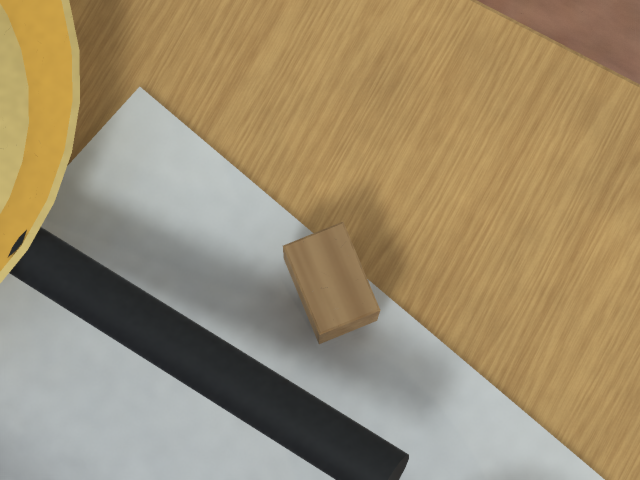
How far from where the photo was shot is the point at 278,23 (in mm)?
698

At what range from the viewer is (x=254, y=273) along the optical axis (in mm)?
676

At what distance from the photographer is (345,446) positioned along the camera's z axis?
0.595 m

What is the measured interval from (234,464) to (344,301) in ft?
0.271

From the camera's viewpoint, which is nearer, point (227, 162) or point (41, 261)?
point (41, 261)

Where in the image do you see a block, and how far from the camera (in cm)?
[331, 282], 64.2 cm

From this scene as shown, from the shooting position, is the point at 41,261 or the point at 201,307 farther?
the point at 201,307

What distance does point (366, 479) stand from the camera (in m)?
0.592

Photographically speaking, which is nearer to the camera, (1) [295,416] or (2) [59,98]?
(1) [295,416]

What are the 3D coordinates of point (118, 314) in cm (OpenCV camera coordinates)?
(-7.6, 2.8, 62.2)

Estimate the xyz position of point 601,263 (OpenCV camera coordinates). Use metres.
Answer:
(0.116, 0.010, 0.681)

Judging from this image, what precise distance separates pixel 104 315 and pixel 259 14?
0.510 feet

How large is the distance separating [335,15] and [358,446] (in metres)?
0.199

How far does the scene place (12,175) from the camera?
681 mm

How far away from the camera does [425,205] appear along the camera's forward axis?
685mm

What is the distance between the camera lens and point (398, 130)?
69.0cm

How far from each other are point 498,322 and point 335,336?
68mm

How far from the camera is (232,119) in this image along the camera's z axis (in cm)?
69.0
